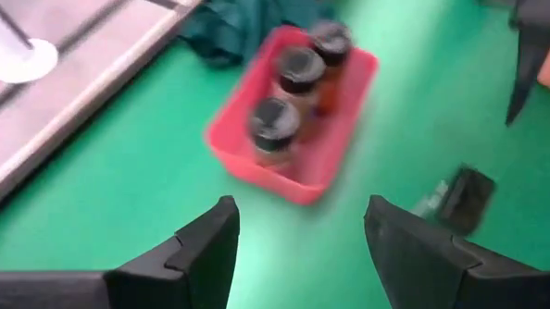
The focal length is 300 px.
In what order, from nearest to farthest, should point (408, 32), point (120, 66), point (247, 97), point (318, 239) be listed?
point (318, 239), point (247, 97), point (120, 66), point (408, 32)

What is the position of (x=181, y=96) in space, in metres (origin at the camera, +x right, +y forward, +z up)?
(-0.124, 0.400, 0.077)

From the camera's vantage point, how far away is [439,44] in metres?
0.45

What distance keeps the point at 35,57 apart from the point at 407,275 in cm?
212.6

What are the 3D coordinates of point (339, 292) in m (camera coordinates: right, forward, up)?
(0.061, 0.284, -0.133)

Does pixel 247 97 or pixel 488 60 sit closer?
pixel 247 97

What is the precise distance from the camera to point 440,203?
248 millimetres

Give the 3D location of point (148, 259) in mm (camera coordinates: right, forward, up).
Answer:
(-27, 62, -22)

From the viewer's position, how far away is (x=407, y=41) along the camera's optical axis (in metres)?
0.45

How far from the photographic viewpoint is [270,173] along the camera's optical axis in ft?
0.89

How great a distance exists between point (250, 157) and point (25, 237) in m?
0.25

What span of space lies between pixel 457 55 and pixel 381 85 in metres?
0.13

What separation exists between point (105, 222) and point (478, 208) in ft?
1.17

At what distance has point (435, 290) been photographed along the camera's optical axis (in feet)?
0.22

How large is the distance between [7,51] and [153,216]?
5.852 ft

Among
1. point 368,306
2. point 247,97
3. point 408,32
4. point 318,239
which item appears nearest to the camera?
point 368,306

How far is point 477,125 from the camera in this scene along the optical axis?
37.5cm

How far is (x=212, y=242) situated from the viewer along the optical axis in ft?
0.24

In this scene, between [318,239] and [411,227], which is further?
[318,239]

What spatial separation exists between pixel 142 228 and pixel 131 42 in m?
1.71

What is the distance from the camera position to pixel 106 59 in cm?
163.8

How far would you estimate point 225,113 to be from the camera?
30.7 centimetres
